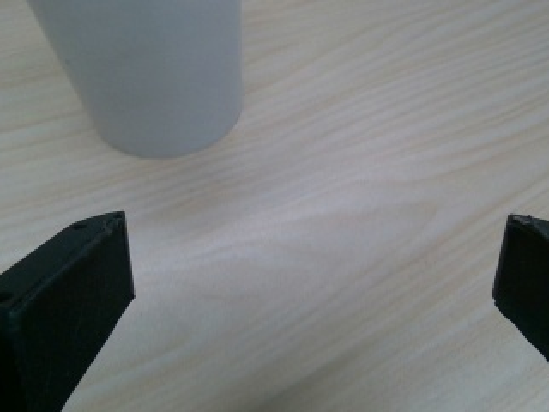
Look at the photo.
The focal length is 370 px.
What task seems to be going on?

The gripper is open near a grey cup-like object, perhaps to pick it up or after letting it go, but the task isn't clear.

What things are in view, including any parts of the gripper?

A grey cup-like object and two black gripper fingers

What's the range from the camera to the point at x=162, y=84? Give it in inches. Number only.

5.9

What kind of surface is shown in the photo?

A pale surface with wood grain

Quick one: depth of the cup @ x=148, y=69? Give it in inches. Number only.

5.7

